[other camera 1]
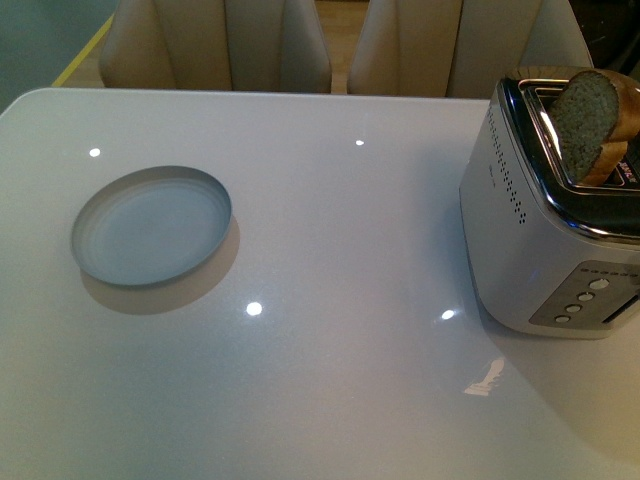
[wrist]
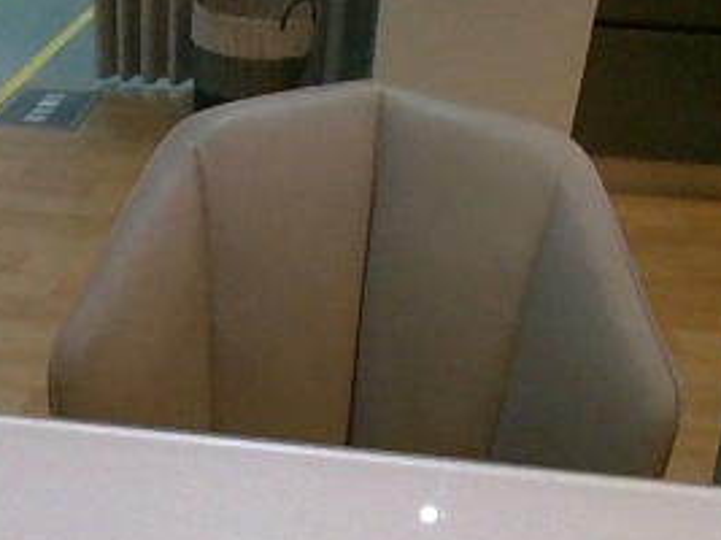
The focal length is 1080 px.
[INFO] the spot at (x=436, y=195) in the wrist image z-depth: 0.887 meters
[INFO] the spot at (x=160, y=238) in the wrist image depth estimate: 0.822 meters
